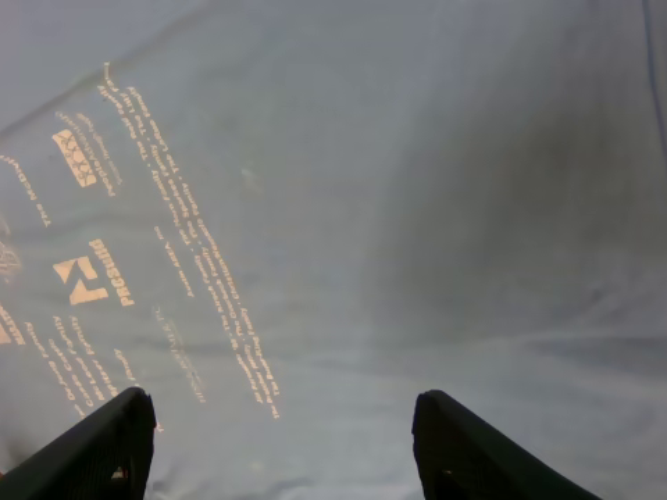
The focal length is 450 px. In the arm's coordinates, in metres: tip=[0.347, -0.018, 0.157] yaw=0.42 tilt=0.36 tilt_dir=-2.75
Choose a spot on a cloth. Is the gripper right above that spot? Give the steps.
Cloth: pixel (361, 203)
Spot straight below the gripper: (396, 195)
Offset right in the image ≈ -0.018 m
Offset up in the image ≈ -0.006 m
Image right, in the arm's axes = (cos(yaw), sin(yaw)) = (cos(0.42), sin(0.42)) = (0.913, 0.408)
Image up, in the arm's axes = (-sin(yaw), cos(yaw)) = (-0.408, 0.913)
Move = offset right · image right + offset up · image up = -0.018 · (0.913, 0.408) + (-0.006) · (-0.408, 0.913) = (-0.014, -0.013) m
Goal = tip + move = (0.347, -0.018) + (-0.014, -0.013) = (0.333, -0.031) m
Length of the move = √((-0.014)² + (-0.013)²) = 0.019 m
Lined up (within 0.02 m)? 0.019 < 0.02, so yes
